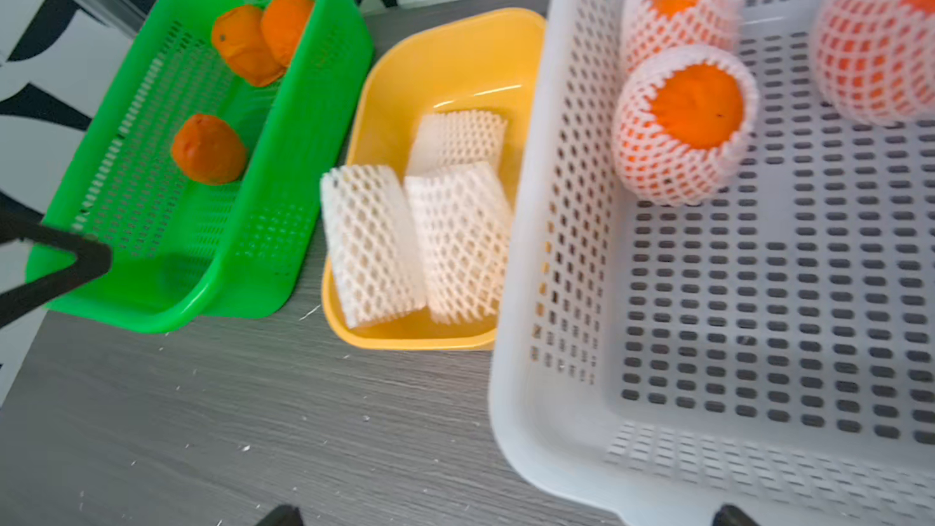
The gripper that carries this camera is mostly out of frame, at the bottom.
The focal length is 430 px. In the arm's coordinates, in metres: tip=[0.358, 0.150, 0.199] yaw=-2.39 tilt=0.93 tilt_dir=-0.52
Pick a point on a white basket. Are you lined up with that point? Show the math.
White basket: at (585, 478)
Spot straight below the gripper: (590, 506)
Offset right in the image ≈ -0.002 m
Offset up in the image ≈ 0.010 m
Image right, in the arm's axes = (cos(yaw), sin(yaw)) = (cos(-2.39), sin(-2.39)) = (-0.731, -0.683)
Image up, in the arm's axes = (-sin(yaw), cos(yaw)) = (0.683, -0.731)
Move = offset right · image right + offset up · image up = -0.002 · (-0.731, -0.683) + 0.010 · (0.683, -0.731) = (0.008, -0.006) m
Goal = tip + move = (0.358, 0.150) + (0.008, -0.006) = (0.366, 0.144) m
Length of the move = √(0.008² + (-0.006)²) = 0.010 m
Lined up (within 0.02 m)? 0.010 < 0.02, so yes
